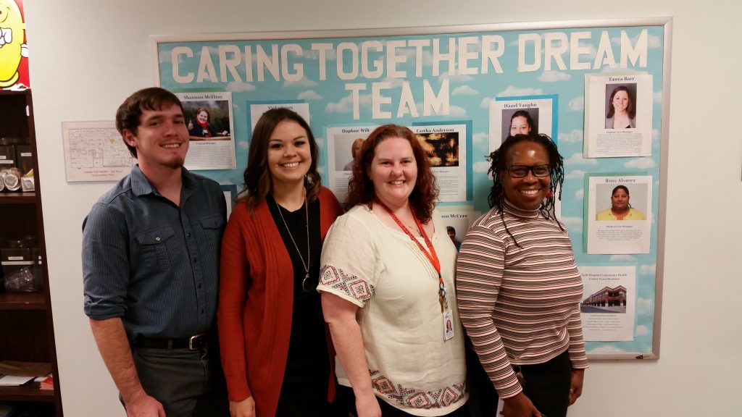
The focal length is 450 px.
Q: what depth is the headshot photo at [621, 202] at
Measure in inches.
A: 63.2 in.
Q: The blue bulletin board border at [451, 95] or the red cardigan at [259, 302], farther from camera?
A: The blue bulletin board border.
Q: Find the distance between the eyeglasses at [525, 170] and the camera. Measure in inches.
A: 53.4 in.
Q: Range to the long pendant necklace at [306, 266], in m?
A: 1.317 m.
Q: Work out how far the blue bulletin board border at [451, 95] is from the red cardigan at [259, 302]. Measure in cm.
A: 94.8 cm.
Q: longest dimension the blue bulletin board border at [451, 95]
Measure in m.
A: 1.848 m.
